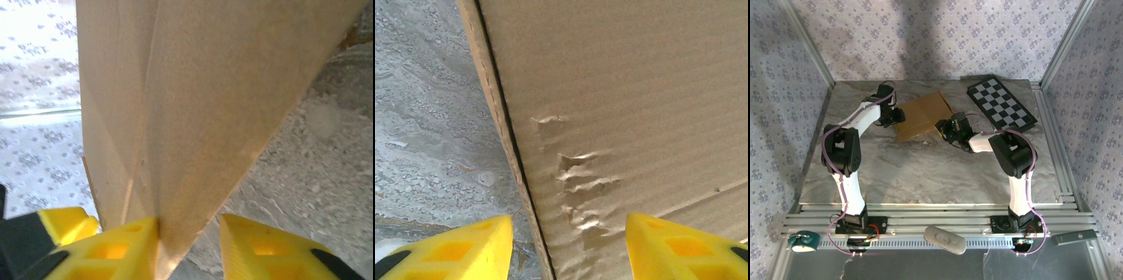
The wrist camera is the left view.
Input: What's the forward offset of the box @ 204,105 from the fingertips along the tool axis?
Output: Around 0.6 in forward.
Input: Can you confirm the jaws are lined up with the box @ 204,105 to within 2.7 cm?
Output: Nope
